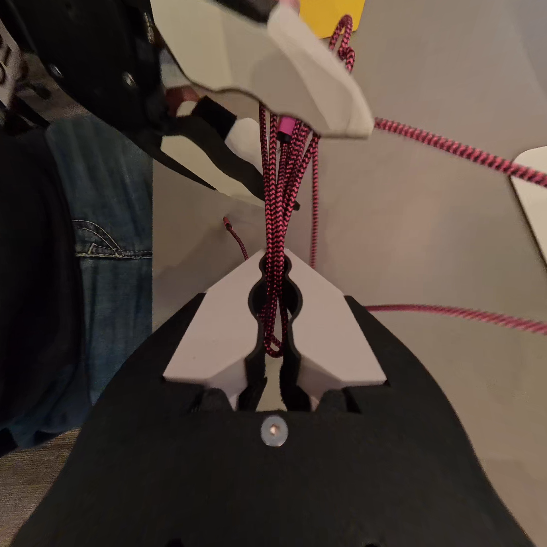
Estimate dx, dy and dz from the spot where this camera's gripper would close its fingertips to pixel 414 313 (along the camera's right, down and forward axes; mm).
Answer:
(142, 55, 78)

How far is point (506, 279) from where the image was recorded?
0.742 feet

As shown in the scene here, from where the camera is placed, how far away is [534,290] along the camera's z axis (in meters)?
0.22

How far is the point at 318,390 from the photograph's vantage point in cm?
6.9

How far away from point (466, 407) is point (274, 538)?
25.9 cm

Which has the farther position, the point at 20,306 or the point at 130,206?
the point at 130,206

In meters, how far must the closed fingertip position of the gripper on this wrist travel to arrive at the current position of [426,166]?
0.23

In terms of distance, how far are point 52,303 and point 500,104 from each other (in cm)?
55.3

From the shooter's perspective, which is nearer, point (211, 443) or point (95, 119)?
point (211, 443)

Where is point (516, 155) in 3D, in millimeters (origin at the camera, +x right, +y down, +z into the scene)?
(263, -128, 249)

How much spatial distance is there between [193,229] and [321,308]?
23.2cm

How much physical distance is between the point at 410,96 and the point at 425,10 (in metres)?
0.14

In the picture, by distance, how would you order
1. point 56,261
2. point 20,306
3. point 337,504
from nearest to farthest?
1. point 337,504
2. point 20,306
3. point 56,261

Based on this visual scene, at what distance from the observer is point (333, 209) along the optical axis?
26.2 cm

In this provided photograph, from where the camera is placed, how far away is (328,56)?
8.2 centimetres

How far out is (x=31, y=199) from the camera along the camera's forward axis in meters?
0.26

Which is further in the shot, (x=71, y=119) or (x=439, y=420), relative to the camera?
(x=71, y=119)

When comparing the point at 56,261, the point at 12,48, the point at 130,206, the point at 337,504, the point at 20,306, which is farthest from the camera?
the point at 130,206

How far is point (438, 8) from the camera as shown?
0.977ft

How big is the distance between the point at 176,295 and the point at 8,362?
16.3 centimetres

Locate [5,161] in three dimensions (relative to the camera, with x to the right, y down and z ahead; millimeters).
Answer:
(-302, -126, 259)

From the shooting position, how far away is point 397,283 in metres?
0.24

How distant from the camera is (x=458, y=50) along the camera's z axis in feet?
0.93

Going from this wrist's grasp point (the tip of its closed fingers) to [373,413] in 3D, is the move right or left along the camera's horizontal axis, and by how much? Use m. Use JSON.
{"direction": "right", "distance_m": 0.024}

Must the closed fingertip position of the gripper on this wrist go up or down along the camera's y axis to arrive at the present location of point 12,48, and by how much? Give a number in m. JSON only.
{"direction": "up", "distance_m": 0.079}

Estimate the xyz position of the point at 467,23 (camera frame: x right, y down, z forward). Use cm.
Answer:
(24.4, -31.3, 28.8)

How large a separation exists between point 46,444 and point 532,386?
1509mm
